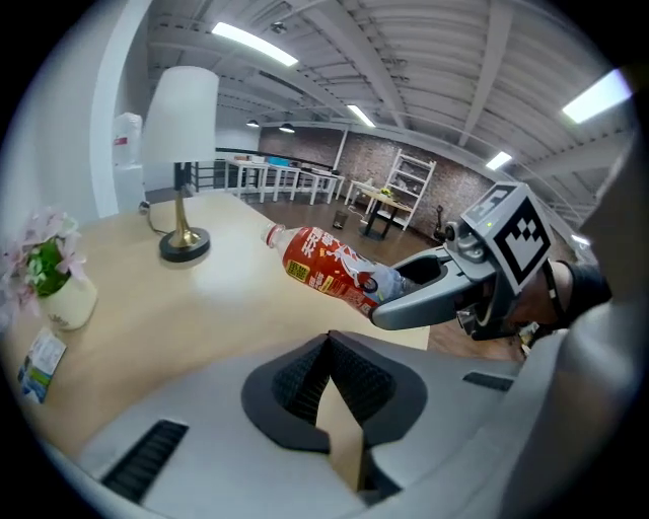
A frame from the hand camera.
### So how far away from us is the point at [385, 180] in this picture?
I'd estimate 399.3cm.

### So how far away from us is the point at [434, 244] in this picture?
I'd estimate 344.1cm.

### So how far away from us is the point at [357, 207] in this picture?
I'd estimate 426.0cm.

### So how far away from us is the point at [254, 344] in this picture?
I'd estimate 19.3cm.

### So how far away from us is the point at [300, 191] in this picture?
I'd estimate 420.7cm.

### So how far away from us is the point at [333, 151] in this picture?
I'd estimate 452.2cm.

